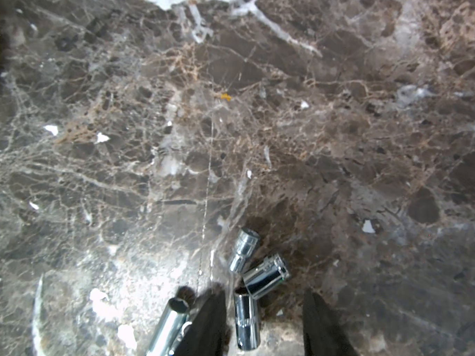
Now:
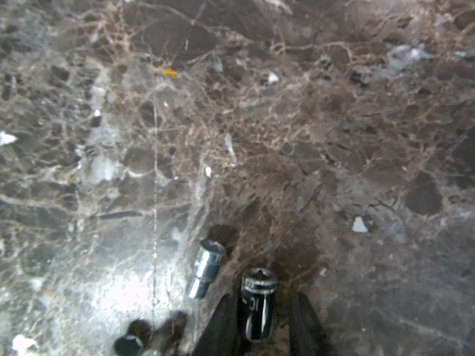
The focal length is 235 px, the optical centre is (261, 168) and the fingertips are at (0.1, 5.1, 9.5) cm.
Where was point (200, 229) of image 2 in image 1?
[239, 219]
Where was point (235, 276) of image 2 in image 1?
[264, 259]
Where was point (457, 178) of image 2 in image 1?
[452, 194]
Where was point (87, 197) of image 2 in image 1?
[156, 186]
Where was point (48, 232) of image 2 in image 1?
[125, 211]
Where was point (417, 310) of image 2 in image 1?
[414, 304]
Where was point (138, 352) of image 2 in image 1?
[186, 310]
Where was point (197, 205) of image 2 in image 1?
[238, 199]
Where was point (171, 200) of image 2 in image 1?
[219, 194]
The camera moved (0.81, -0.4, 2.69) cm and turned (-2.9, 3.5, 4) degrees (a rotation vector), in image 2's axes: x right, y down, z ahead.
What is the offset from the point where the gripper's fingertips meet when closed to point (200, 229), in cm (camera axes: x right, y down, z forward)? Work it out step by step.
Same point in image 1: (239, 219)
Lens distortion: small
Without the rotation = (239, 219) rotated by (2.9, -3.5, -4) degrees = (228, 209)
Parallax in x = 228 - 200 = 28 px
Pixels from centre = 228 - 261 = -33 px
Depth = (focal length * move right - pixels from centre * move ahead) / parallax = (235 * 0.81 - (-33) * 2.69) / 28 = (190.35 - (-88.77)) / 28 = 279.12 / 28 = 10.0 cm
Right of the camera ≈ -2.6 cm
Down from the camera ≈ 2.4 cm
From the fingertips = (right, down, depth) - fingertips = (-2.6, 2.4, 10.0) - (0.1, 5.1, 9.5) = (-2.7, -2.7, 0.5) cm
Between the fingers? no
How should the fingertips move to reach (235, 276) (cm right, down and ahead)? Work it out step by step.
Same point in image 1: (264, 259)
Lens distortion: small
Without the rotation = (264, 259) rotated by (2.9, -3.5, -4) degrees = (256, 246)
Parallax in y = 246 - 276 = -30 px
Pixels from centre = 246 - 168 = 78 px
Depth = (focal length * move down - pixels from centre * move ahead) / parallax = (235 * (-0.4) - 78 * 2.69) / (-30) = (-94 - 209.82) / (-30) = -303.82 / (-30) = 10.1 cm
Right of the camera ≈ -1.1 cm
Down from the camera ≈ 4.4 cm
From the fingertips = (right, down, depth) - fingertips = (-1.1, 4.4, 10.1) - (0.1, 5.1, 9.5) = (-1.2, -0.7, 0.6) cm
Between the fingers? maybe
